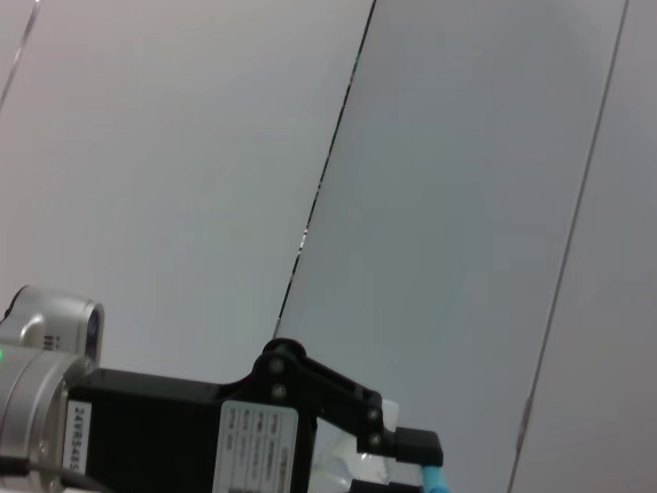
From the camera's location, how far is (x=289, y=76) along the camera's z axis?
0.92 m

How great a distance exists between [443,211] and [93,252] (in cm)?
39.0

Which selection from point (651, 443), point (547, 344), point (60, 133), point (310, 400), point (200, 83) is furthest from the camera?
point (200, 83)

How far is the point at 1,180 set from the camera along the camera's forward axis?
719mm

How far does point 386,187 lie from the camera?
830 mm

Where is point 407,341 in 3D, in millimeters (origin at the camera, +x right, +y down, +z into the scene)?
(83, 100, 730)

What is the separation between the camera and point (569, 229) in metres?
0.63

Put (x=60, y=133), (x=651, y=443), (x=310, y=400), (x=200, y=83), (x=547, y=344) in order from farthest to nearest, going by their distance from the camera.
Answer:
(x=200, y=83), (x=60, y=133), (x=547, y=344), (x=651, y=443), (x=310, y=400)

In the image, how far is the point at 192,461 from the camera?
26.5cm

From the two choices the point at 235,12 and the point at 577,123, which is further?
the point at 235,12

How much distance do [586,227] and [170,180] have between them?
471 millimetres

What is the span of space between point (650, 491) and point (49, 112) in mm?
661

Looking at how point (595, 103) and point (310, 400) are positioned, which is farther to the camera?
point (595, 103)

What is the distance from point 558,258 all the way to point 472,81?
24.8 centimetres

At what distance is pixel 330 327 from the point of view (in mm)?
827

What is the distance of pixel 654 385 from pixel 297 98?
57.9cm

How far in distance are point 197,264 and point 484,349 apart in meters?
0.38

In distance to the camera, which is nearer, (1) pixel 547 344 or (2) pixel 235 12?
(1) pixel 547 344

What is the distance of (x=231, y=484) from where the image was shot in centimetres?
26.5

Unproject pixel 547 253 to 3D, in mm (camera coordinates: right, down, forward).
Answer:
(201, 7, 638)

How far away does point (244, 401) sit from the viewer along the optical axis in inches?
10.43

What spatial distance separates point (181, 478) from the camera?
0.872 feet

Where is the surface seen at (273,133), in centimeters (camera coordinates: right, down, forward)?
(-7.2, -14.8, 91.2)
